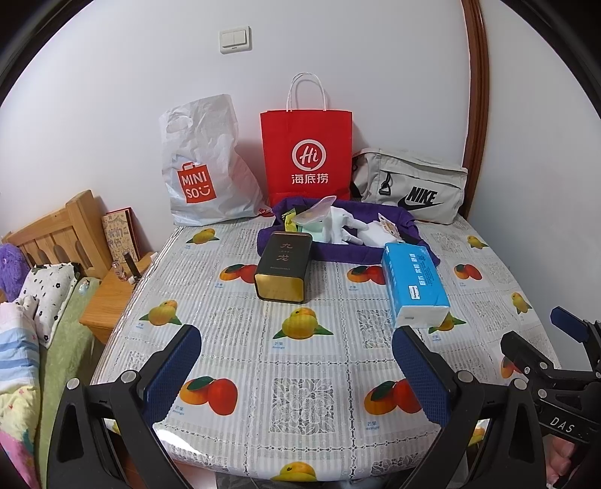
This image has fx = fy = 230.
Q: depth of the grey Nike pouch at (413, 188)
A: 54.5 centimeters.
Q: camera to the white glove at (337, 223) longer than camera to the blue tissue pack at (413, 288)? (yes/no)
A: Yes.
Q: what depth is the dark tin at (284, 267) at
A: 36.0 centimeters.
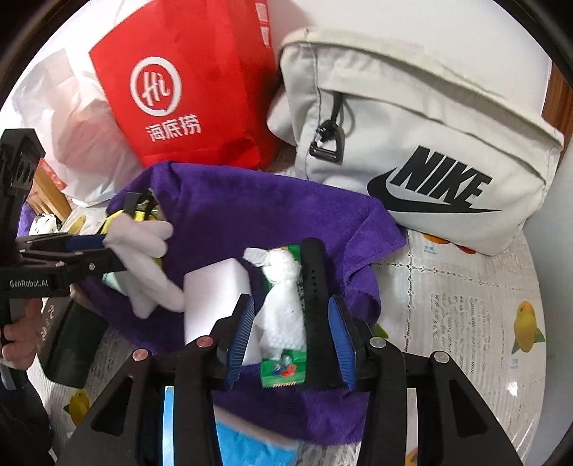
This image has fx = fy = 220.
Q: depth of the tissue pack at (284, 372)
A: 14.1 centimeters.
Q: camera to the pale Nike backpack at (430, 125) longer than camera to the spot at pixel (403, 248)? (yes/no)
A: No.
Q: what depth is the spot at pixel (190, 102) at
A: 19.6 centimeters.
